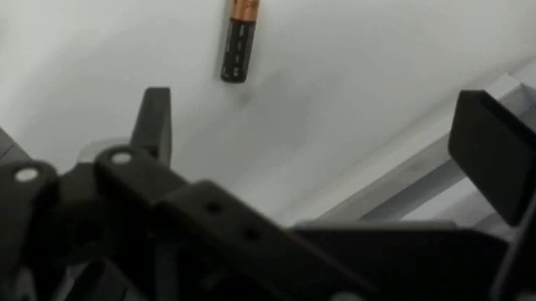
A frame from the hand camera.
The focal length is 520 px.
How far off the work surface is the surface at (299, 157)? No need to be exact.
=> 0 cm
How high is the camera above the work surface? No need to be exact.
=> 27 cm
